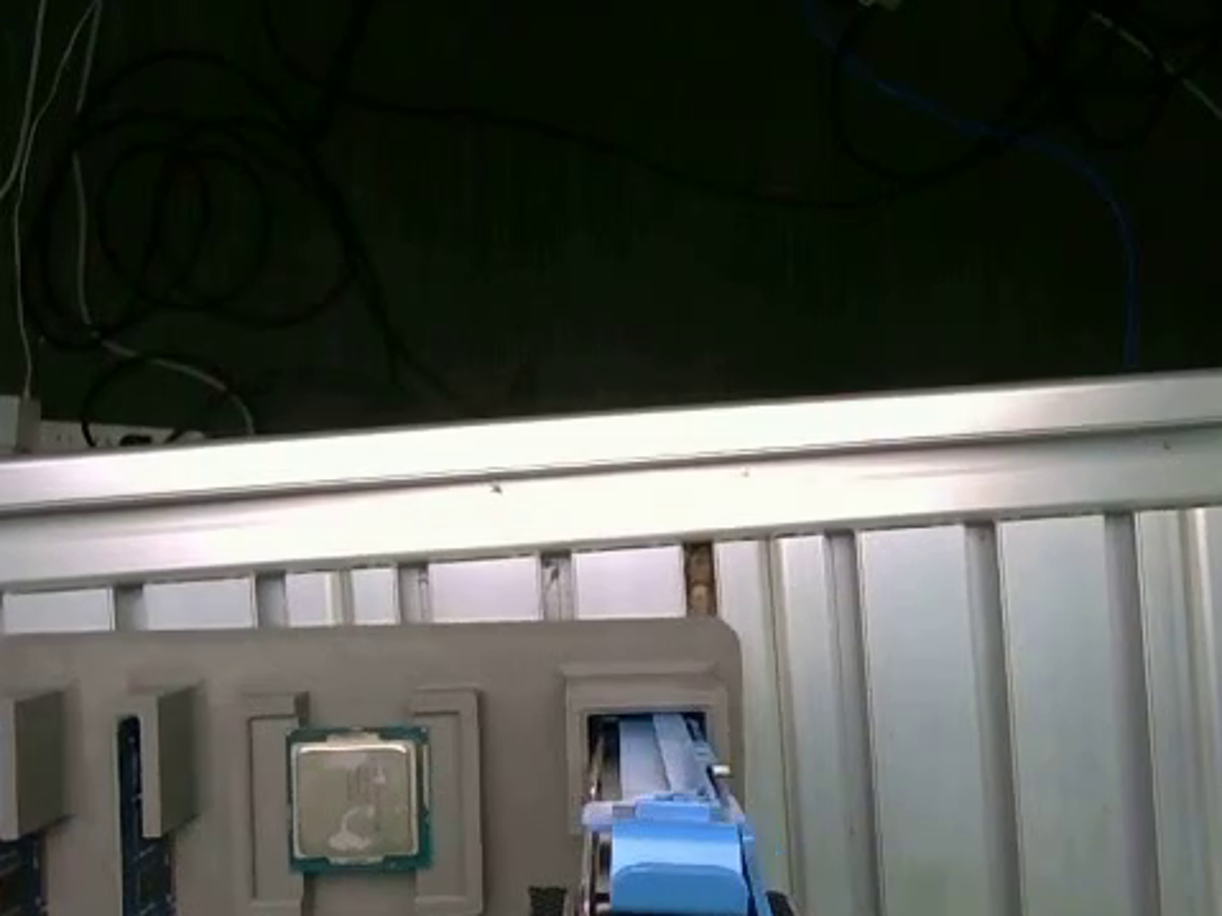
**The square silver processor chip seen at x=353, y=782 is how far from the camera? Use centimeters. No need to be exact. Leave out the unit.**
26

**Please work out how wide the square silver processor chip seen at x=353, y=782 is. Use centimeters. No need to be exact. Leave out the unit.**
3

